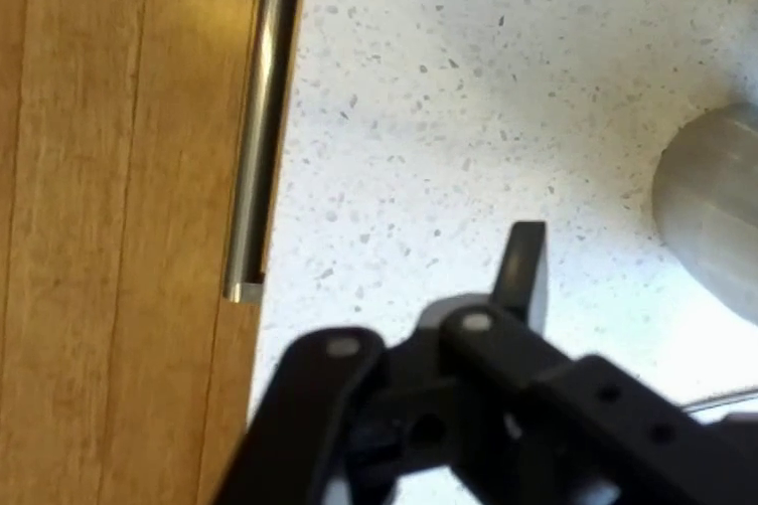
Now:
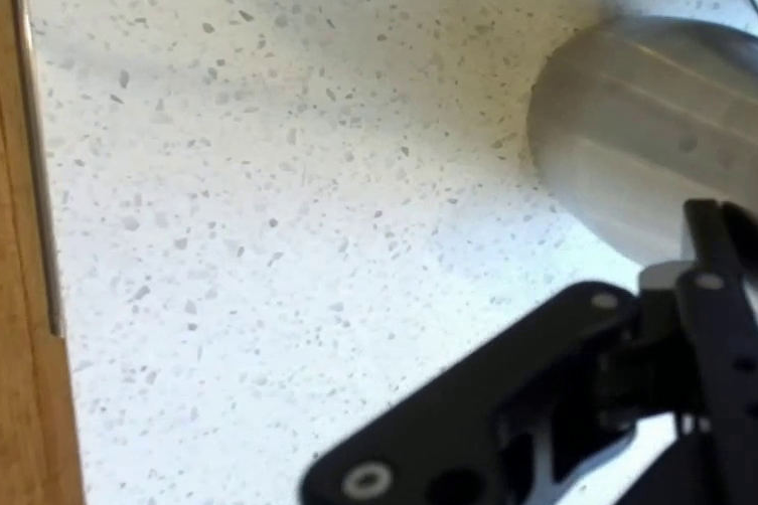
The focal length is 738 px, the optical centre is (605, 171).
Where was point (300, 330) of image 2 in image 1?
hidden
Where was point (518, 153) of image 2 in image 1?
[641, 205]
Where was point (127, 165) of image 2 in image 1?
[340, 168]
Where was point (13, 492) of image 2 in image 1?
[68, 444]
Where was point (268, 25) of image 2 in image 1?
[467, 73]
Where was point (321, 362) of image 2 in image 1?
hidden
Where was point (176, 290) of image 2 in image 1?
[353, 276]
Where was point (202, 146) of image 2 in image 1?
[398, 162]
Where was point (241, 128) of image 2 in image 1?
[430, 152]
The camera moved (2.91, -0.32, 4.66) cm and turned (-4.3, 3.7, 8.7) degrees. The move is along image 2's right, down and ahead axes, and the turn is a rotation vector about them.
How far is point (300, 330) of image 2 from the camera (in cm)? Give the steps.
Match in image 1: hidden, so can't triangulate
Estimated depth: about 26.8 cm
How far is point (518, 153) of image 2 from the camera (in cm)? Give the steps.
Match in image 1: (641, 205)
Lens distortion: small
With the camera's turn undone = (641, 205) rotated by (4.3, -3.7, -8.7) degrees = (594, 148)
Disparity in x = 594 - 518 = 76 px
Pixels from centre = 594 - 605 = -11 px
Depth = (focal length * move right - pixels from centre * move ahead) / disparity = (738 * 2.91 - (-11) * 4.66) / 76 = (2147.58 - (-51.26)) / 76 = 2198.84 / 76 = 28.9 cm
